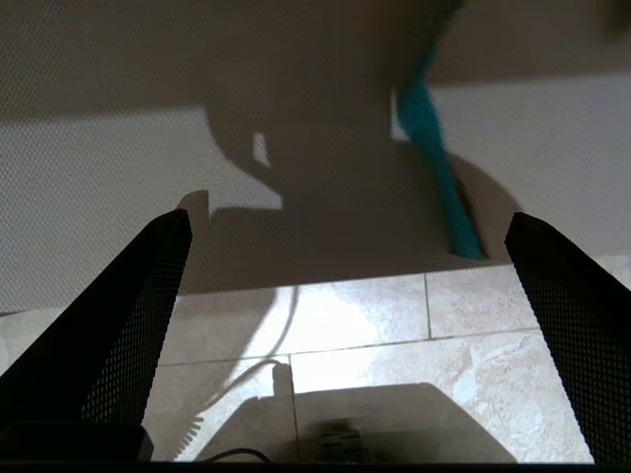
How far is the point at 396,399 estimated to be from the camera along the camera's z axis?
631mm

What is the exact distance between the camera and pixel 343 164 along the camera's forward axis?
17.2 cm

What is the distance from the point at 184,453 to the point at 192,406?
0.241 feet

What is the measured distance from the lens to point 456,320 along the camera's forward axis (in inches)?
25.17

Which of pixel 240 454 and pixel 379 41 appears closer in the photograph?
pixel 379 41

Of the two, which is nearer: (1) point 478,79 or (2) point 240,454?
(1) point 478,79

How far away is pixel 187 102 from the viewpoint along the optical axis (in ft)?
0.555

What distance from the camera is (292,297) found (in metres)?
0.631

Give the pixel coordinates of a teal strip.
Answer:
(436,164)

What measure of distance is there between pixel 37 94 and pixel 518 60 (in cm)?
19.4

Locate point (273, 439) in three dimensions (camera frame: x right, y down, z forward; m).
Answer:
(-0.062, 0.300, 0.624)

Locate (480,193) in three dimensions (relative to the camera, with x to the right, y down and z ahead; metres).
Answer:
(0.068, -0.018, 0.176)

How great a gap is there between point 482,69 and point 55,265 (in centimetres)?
18.9

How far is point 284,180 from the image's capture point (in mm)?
171

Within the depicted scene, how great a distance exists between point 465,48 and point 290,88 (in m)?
0.074

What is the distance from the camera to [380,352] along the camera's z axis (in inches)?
24.88

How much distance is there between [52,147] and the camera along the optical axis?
0.165 meters

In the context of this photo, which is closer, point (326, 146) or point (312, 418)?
point (326, 146)
